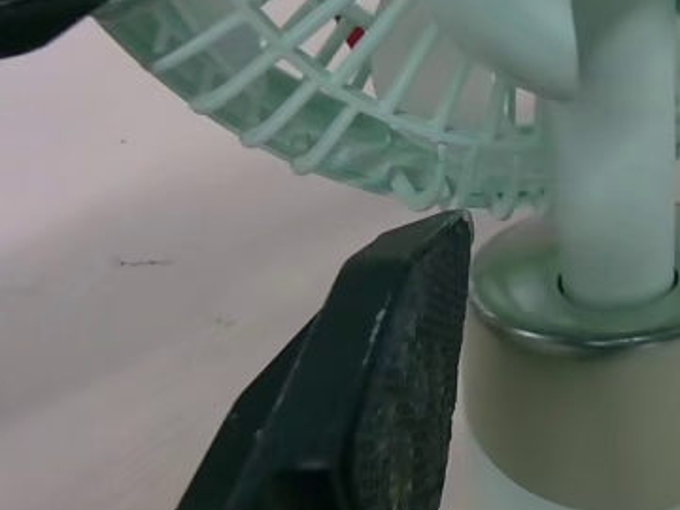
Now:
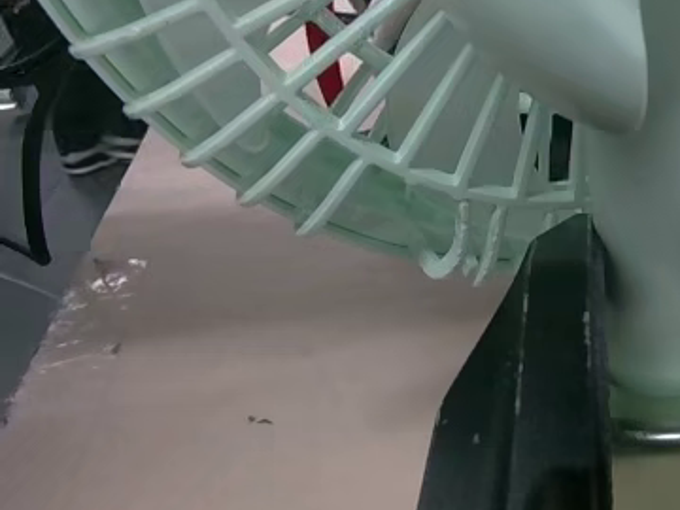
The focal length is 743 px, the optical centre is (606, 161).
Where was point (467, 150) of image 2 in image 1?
moved
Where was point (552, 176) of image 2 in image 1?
moved
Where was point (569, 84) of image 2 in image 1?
moved
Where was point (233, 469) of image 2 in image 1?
out of view
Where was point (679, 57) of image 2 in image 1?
moved
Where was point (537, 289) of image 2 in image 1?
on the gripper
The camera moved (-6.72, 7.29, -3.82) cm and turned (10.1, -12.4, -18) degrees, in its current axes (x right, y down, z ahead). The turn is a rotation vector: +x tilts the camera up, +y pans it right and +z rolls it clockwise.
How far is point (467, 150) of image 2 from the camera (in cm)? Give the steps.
Match in image 1: it moved, so can't triangulate
Estimated depth ≈ 9.5 cm
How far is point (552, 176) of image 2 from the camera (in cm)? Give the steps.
Match in image 1: it moved, so can't triangulate
Estimated depth ≈ 10.0 cm
